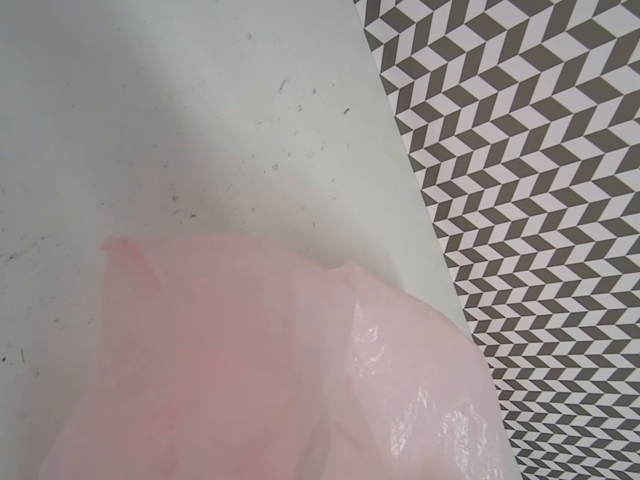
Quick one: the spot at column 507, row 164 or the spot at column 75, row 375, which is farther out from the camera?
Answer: The spot at column 507, row 164
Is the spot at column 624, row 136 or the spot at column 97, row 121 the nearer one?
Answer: The spot at column 97, row 121
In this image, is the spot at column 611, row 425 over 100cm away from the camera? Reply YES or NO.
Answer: NO
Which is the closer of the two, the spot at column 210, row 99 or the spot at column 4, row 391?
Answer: The spot at column 4, row 391
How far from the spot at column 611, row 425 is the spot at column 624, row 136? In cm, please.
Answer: 43.8cm
